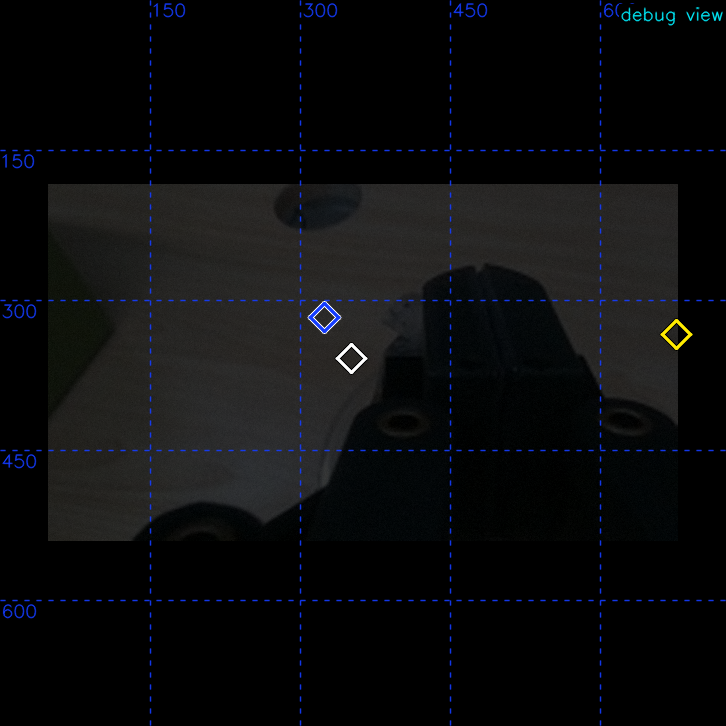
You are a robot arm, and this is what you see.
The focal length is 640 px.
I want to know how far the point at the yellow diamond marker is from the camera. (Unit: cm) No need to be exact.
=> about 26 cm
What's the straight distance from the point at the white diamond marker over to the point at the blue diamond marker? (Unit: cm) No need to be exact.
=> about 3 cm
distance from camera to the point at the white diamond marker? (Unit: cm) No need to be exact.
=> about 28 cm
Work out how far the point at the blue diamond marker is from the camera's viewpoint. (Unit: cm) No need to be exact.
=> about 30 cm
